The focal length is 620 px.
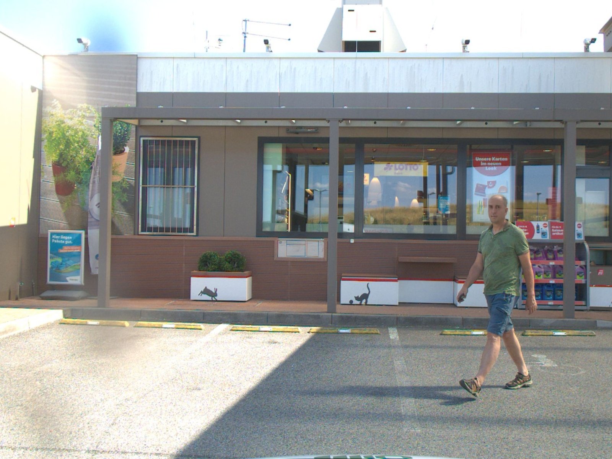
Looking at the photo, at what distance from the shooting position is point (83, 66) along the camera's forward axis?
11729mm

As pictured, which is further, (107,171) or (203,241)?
(203,241)

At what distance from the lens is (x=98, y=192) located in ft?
37.5

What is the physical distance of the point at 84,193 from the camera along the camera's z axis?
11.7 m

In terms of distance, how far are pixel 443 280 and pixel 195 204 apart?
471 cm

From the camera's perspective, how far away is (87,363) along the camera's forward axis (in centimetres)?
701

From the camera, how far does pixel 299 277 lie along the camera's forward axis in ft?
37.0

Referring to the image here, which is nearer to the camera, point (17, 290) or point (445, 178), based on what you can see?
point (17, 290)

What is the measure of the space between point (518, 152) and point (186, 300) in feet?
26.0

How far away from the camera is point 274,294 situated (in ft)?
37.0

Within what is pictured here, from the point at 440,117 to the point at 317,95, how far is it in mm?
2689

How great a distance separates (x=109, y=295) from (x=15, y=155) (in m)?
3.06

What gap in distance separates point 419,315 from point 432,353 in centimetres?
212

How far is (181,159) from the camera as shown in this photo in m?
14.3

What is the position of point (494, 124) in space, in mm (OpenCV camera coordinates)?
(3387, -1790, 10972)

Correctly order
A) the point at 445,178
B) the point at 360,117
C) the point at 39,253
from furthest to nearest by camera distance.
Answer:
the point at 445,178, the point at 39,253, the point at 360,117

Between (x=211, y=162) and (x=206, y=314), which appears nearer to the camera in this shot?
(x=206, y=314)

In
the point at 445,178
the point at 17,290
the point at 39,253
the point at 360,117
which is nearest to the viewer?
the point at 360,117

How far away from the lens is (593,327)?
9.08m

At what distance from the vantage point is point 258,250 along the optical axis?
1138 cm

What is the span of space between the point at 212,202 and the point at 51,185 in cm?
305

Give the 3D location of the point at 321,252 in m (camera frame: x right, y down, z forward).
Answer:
(0.30, 0.40, 11.31)

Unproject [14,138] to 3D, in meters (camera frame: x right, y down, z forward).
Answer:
(-5.04, -1.51, 10.89)
